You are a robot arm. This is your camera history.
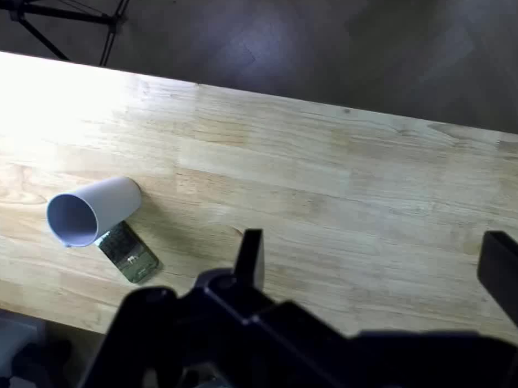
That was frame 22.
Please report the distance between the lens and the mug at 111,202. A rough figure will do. 637 millimetres.
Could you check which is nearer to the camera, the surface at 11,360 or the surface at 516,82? The surface at 516,82.
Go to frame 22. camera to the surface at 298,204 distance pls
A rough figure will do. 648 millimetres.
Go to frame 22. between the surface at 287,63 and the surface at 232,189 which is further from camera The surface at 287,63.
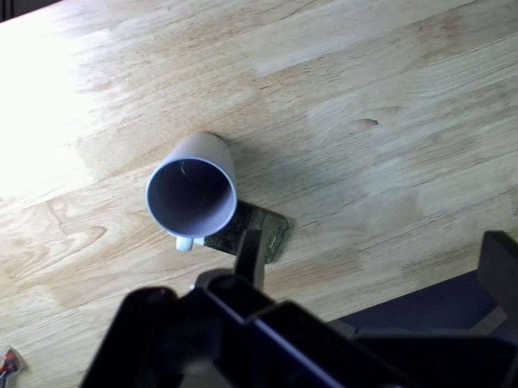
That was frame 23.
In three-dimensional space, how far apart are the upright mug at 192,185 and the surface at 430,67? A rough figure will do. 325 millimetres.
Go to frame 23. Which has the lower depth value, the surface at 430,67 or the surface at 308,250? The surface at 430,67.
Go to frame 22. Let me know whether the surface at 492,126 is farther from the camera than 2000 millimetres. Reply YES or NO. NO.
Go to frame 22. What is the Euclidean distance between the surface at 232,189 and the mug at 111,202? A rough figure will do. 182 millimetres.
